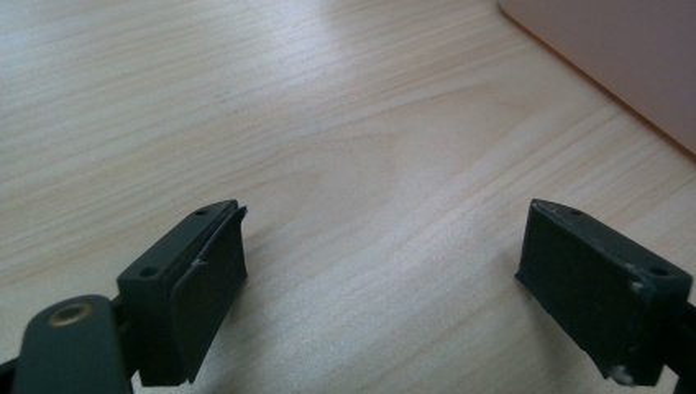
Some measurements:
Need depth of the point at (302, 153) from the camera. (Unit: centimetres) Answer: 12.4 centimetres or so.
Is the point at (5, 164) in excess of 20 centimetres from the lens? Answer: nope
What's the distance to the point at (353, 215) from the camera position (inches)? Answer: Close to 4.5 inches.
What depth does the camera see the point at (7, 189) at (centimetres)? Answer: Close to 11.6 centimetres.
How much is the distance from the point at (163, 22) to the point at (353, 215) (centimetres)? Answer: It's about 12.6 centimetres.
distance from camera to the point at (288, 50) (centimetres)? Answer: Approximately 14.9 centimetres.
